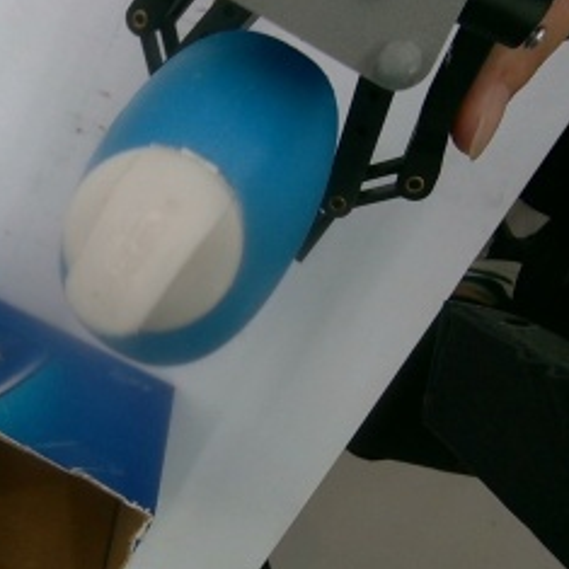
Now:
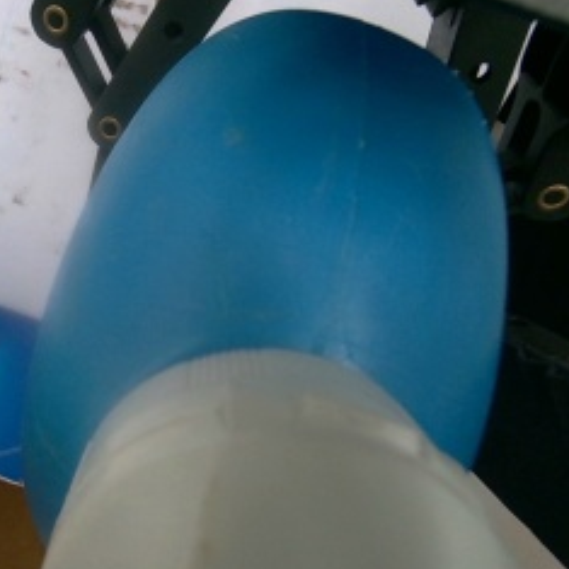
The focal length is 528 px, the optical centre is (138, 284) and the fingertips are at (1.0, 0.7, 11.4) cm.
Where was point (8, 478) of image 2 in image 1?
[62, 466]
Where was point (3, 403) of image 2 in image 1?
[55, 406]
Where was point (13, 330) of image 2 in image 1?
[64, 348]
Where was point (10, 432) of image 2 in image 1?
[61, 430]
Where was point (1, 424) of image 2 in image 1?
[51, 422]
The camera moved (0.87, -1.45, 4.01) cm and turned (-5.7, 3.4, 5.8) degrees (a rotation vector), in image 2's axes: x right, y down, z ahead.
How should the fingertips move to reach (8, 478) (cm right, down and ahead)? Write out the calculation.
In image 1: (62, 466)
Lens distortion: small
Without the rotation = (62, 466) rotated by (5.7, -3.4, -5.8) degrees = (48, 419)
Disparity in y = 419 − 478 = -59 px
Pixels from centre = 419 − 284 = 135 px
Depth = (focal length × move down − pixels from centre × move ahead) ÷ disparity = (528 × (-1.45) − 135 × 4.01) ÷ (-59) = (-765.6 − 541.35) ÷ (-59) = -1306.95 ÷ (-59) = 22.2 cm
Right of the camera = (x − centre x) × depth ÷ focal length = (8 − 138) × 22.2 ÷ 528 = -5.5 cm
Down from the camera = (y − centre y) × depth ÷ focal length = (478 − 284) × 22.2 ÷ 528 = 8.2 cm
Offset = (right, down, depth) − fingertips = (-5.5, 8.2, 22.2) − (1.0, 0.7, 11.4) = (-6.5, 7.5, 10.8) cm
Would the fingertips close on that exact spot? no
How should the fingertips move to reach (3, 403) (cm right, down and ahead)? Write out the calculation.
In image 1: (55, 406)
Lens distortion: small
Without the rotation = (55, 406) rotated by (5.7, -3.4, -5.8) degrees = (35, 362)
Disparity in y = 362 − 403 = -41 px
Pixels from centre = 362 − 284 = 78 px
Depth = (focal length × move down − pixels from centre × move ahead) ÷ disparity = (528 × (-1.45) − 78 × 4.01) ÷ (-41) = (-765.6 − 312.78) ÷ (-41) = -1078.38 ÷ (-41) = 26.3 cm
Right of the camera = (x − centre x) × depth ÷ focal length = (3 − 138) × 26.3 ÷ 528 = -6.7 cm
Down from the camera = (y − centre y) × depth ÷ focal length = (403 − 284) × 26.3 ÷ 528 = 5.9 cm
Offset = (right, down, depth) − fingertips = (-6.7, 5.9, 26.3) − (1.0, 0.7, 11.4) = (-7.7, 5.2, 14.9) cm
Would the fingertips close on that exact spot? no
